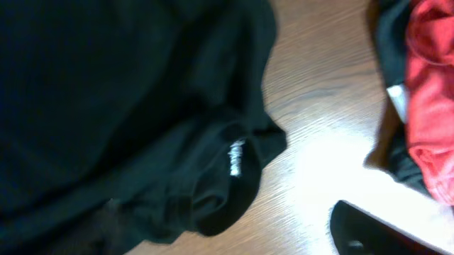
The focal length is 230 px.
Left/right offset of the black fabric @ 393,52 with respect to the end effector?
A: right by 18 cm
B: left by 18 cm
A
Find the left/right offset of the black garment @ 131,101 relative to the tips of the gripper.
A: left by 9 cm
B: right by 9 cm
A
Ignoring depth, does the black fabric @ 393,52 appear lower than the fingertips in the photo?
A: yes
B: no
B
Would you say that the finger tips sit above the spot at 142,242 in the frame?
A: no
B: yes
B
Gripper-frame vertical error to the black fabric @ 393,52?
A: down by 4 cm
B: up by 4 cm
B
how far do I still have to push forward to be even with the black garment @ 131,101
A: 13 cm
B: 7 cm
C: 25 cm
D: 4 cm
A
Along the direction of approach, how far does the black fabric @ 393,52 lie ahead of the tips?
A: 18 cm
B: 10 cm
A
